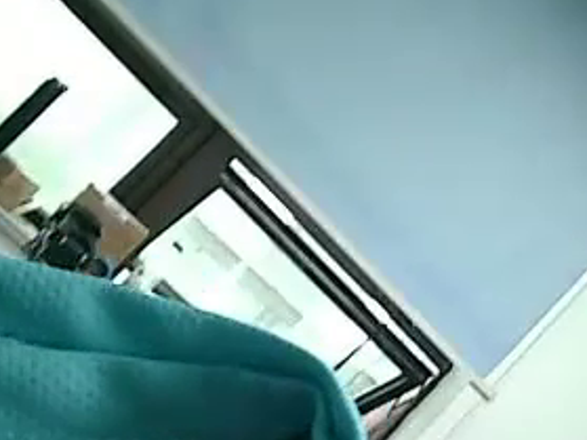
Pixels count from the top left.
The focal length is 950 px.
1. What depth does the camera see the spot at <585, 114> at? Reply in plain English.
The z-distance from the camera to the spot at <585, 114> is 2793 mm.
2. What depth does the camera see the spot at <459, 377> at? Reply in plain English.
The z-distance from the camera to the spot at <459, 377> is 2736 mm.
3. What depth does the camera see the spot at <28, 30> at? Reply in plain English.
The z-distance from the camera to the spot at <28, 30> is 2649 mm.
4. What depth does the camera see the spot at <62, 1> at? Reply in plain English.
The z-distance from the camera to the spot at <62, 1> is 2609 mm.
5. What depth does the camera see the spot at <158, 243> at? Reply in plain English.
The z-distance from the camera to the spot at <158, 243> is 2667 mm.
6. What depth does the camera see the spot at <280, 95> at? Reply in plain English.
The z-distance from the camera to the spot at <280, 95> is 2627 mm.
